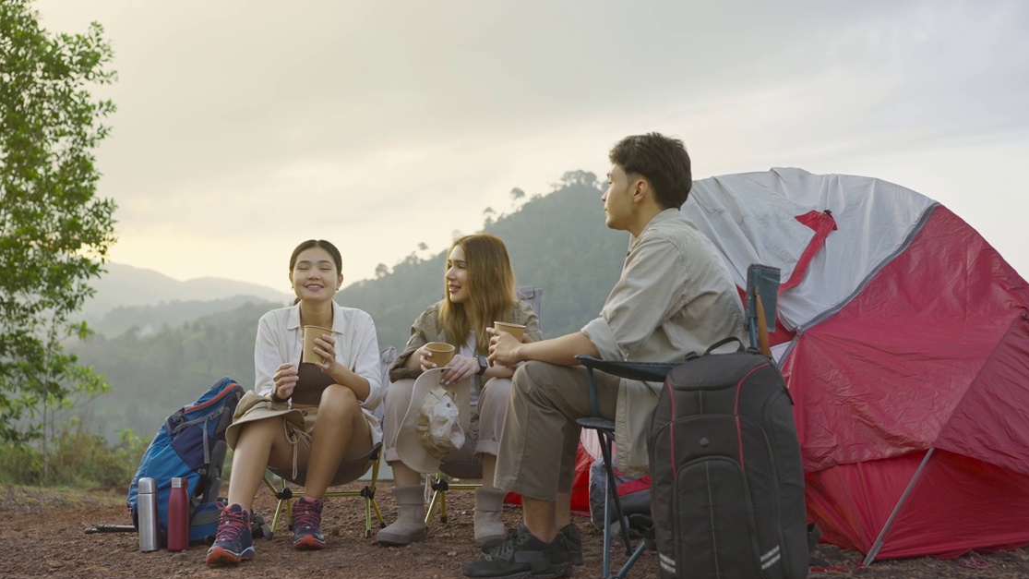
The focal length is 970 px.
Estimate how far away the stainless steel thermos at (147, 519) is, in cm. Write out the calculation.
Edge pixels: (144, 477), (150, 552)
Real size across the line of sight ~ 30.0 cm
Size in the image = sqrt((150 - 144)**2 + (552 - 477)**2) = 75 px
Distance from the camera = focal length * real size / size in the image = 970 * 30.0 / 75 = 388.0 cm
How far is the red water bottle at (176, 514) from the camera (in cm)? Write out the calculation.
Edge pixels: (179, 477), (177, 552)
Real size across the line of sight ~ 29.8 cm
Size in the image = sqrt((179 - 177)**2 + (552 - 477)**2) = 75 px
Distance from the camera = focal length * real size / size in the image = 970 * 29.8 / 75 = 385.4 cm
